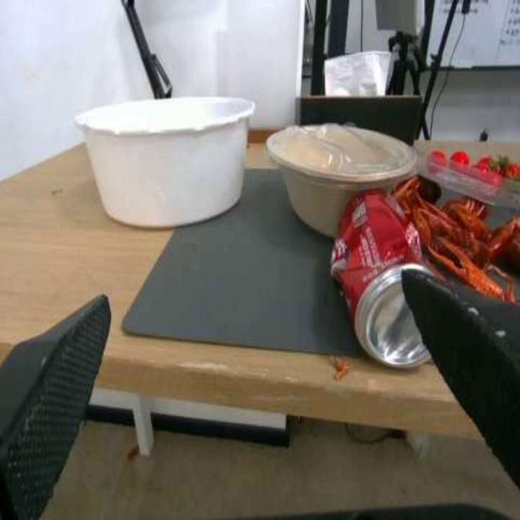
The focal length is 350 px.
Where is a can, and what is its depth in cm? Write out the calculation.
Pixel: (377, 240)
Endpoints: (356, 195), (410, 367)
Size in pixels = sqrt((410 - 356)^2 + (367 - 195)^2) = 180 px
Real size ≈ 13.0 cm
Depth = focal length * real size / size in pixels = 350 * 13.0 / 180 = 25.3 cm
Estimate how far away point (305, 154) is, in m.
0.42
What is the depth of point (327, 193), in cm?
33.7
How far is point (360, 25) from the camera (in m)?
2.19
